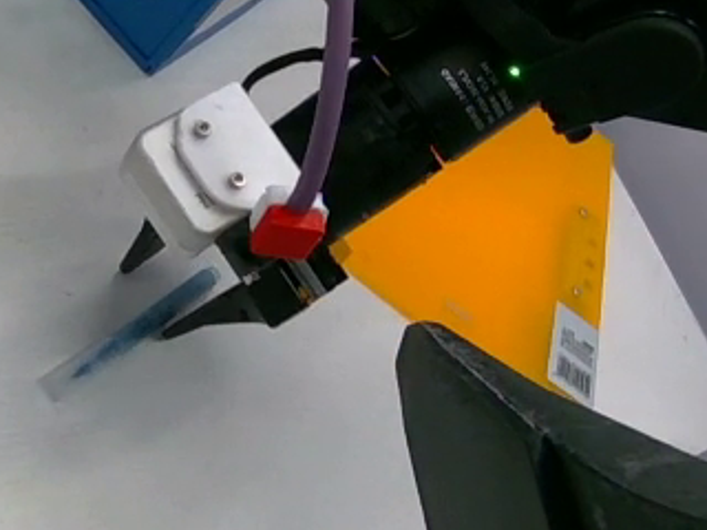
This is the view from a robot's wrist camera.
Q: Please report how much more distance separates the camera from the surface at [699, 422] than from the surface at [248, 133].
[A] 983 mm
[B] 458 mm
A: [B] 458 mm
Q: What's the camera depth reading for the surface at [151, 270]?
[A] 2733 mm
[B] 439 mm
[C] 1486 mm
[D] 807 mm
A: [B] 439 mm
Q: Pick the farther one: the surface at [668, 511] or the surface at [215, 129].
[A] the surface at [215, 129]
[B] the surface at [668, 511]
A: [A] the surface at [215, 129]
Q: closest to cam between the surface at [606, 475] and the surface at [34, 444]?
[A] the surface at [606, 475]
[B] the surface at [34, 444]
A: [A] the surface at [606, 475]
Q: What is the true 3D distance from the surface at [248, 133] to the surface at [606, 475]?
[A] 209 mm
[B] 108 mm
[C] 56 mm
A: [A] 209 mm
